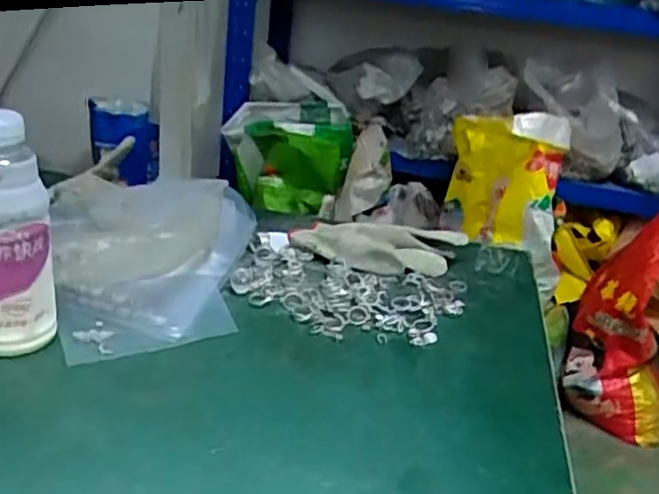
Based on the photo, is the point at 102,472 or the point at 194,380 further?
the point at 194,380

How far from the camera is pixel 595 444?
5.694ft

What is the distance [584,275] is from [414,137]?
2.027 ft

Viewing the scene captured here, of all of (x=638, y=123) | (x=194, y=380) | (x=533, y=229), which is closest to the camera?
(x=194, y=380)

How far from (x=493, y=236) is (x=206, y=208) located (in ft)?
3.473

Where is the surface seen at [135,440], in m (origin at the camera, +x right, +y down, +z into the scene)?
(-0.139, 0.139, 0.478)

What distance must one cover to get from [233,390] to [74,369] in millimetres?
131

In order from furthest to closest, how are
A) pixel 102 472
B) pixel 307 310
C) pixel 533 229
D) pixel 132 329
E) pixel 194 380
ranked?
pixel 533 229, pixel 307 310, pixel 132 329, pixel 194 380, pixel 102 472

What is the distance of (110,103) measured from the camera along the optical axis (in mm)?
2099

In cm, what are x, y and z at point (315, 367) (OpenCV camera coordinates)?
(-1.2, 10.5, 58.2)

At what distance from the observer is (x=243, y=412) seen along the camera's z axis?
0.516m

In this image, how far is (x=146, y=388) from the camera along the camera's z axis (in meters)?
0.535

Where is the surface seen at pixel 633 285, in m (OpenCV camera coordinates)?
(0.718, 0.092, 1.596)

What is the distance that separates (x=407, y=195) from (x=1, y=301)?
145.6 centimetres

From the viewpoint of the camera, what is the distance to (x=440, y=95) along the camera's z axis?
1.768 m

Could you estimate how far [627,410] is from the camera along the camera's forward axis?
1757 mm

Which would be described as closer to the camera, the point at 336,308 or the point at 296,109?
the point at 336,308

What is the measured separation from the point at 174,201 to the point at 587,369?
1.381 meters

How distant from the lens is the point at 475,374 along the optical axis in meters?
0.599

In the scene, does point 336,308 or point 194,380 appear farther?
point 336,308

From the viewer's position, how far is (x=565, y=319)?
5.967 ft

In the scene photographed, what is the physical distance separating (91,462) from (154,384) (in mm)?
98

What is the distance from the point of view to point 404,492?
18.05 inches
